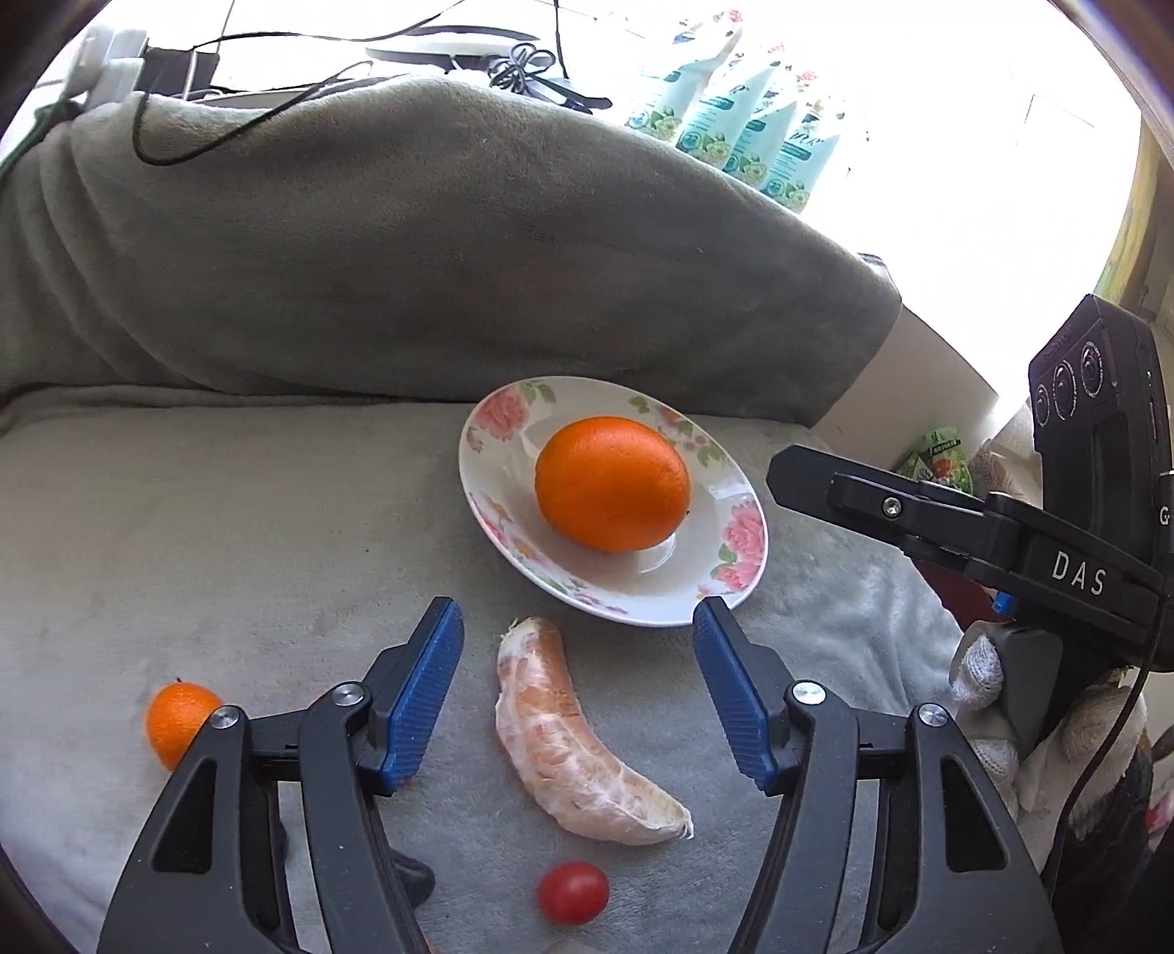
The range from the camera to the large orange at [609, 481] is 18.9 cm.
For the large orange at [609, 481], the width is 7.1 cm.
From the look of it, the floral plate is 23.9 cm from the camera.
